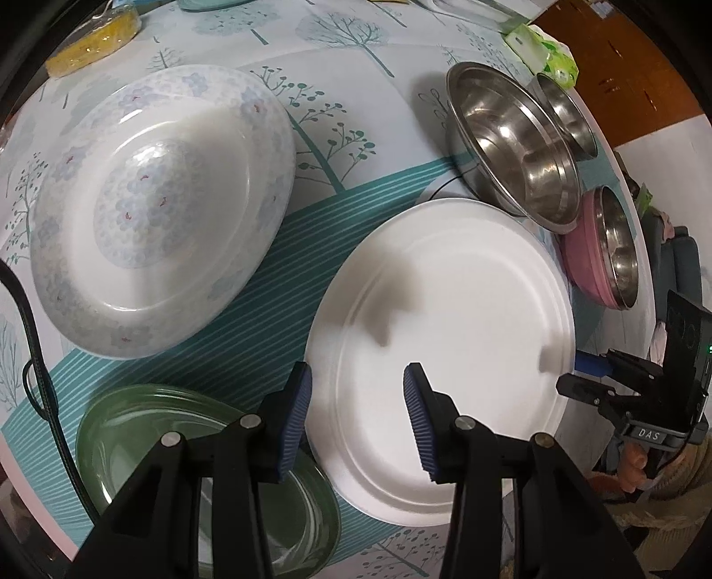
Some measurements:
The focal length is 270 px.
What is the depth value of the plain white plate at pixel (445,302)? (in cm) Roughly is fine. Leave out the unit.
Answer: 14
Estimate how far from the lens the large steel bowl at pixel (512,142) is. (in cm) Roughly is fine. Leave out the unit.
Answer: 16
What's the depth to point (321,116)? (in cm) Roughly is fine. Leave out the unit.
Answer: 13
